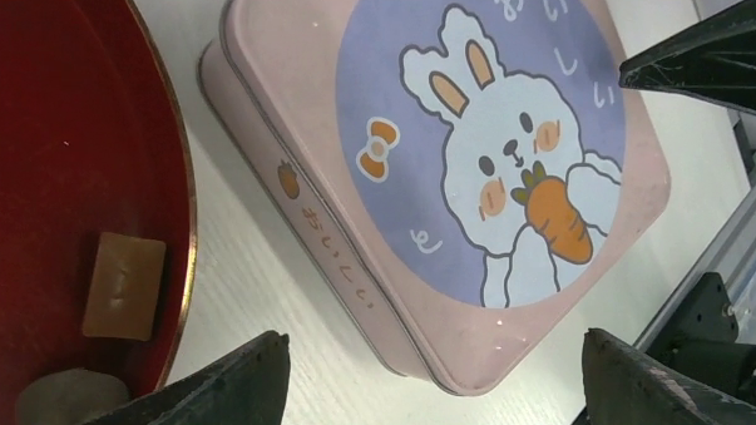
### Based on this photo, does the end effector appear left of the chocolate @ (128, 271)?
No

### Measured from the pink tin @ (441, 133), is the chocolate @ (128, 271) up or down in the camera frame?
Down

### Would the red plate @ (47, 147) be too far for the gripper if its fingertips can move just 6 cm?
Yes

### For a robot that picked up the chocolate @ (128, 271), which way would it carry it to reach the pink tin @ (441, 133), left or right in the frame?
Right

